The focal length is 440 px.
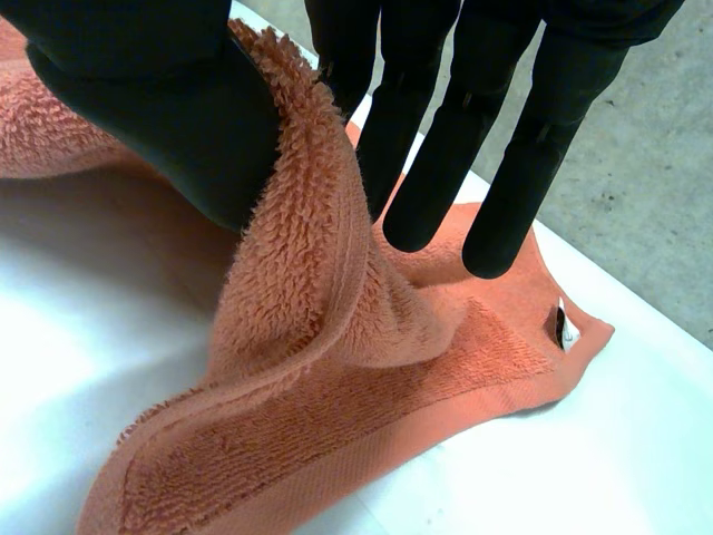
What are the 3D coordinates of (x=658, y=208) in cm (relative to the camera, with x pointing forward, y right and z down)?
(53.2, 37.5, -6.7)

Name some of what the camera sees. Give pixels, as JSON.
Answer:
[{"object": "towel", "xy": [313, 369]}]

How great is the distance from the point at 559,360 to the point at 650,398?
9.6cm

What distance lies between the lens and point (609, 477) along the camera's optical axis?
0.227m

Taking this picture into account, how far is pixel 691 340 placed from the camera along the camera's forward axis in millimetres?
518

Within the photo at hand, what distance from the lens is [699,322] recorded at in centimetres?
53.0

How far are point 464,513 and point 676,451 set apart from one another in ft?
0.649

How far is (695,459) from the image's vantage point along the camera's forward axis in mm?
284

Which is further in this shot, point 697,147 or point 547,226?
point 547,226

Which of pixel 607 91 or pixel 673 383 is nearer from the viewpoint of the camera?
pixel 673 383

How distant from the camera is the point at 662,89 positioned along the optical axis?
0.510m

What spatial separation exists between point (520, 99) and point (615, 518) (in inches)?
21.11

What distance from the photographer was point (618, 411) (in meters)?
0.284

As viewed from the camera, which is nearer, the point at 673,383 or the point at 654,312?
the point at 673,383

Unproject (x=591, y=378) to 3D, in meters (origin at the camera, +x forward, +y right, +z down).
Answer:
(0.301, 0.165, 0.079)

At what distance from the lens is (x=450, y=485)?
18.1 centimetres

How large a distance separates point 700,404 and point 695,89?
0.355 meters

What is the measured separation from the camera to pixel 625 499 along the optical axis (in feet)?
0.721
